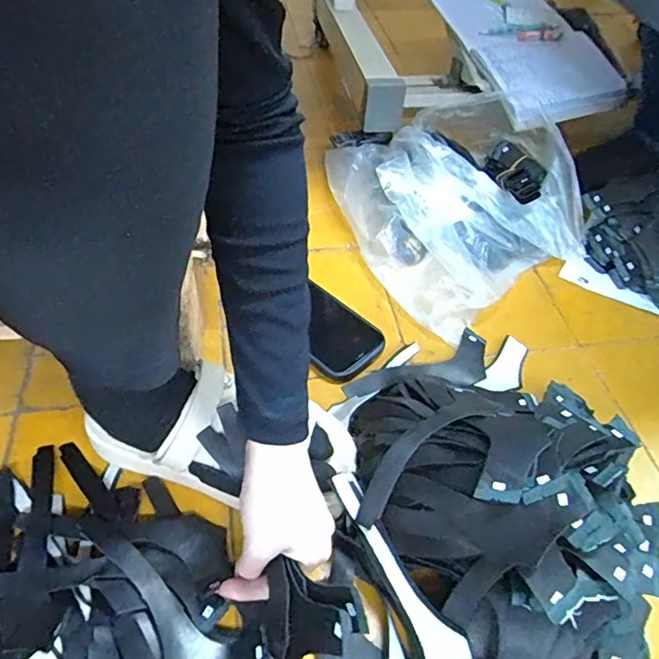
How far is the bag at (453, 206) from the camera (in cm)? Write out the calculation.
Edge pixels: (354, 137), (455, 345)
Real size ~ 30.7 cm
Size in the image = sqrt((455 - 354)**2 + (345 - 137)**2) = 231 px
Focal length ~ 530 px
Distance = focal length * real size / size in the image = 530 * 30.7 / 231 = 70.4 cm
